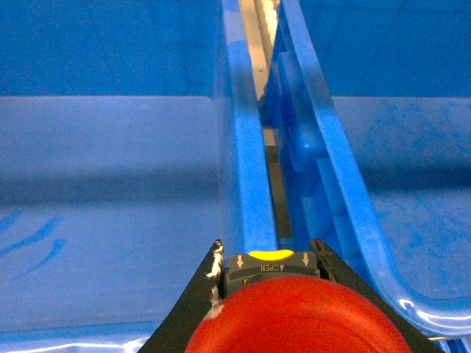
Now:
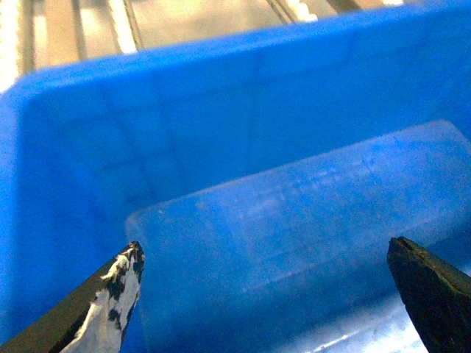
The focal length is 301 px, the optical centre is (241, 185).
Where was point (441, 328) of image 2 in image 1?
on the gripper
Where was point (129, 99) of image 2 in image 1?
out of view
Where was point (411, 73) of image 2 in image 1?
out of view
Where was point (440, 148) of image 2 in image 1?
out of view
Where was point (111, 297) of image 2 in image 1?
on the gripper
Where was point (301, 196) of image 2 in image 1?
[394, 115]
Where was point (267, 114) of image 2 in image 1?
[400, 32]
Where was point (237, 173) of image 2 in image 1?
[353, 85]
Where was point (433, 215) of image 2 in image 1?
out of view
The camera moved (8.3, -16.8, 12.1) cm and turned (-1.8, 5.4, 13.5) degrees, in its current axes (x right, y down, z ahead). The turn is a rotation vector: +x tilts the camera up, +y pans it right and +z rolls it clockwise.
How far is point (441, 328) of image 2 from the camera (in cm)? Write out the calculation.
Same point in image 1: it moves with the camera, so can't triangulate
Depth ≈ 8.0 cm
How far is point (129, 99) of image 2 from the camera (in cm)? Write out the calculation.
Same point in image 1: out of view, so can't triangulate
Depth ≈ 17.5 cm
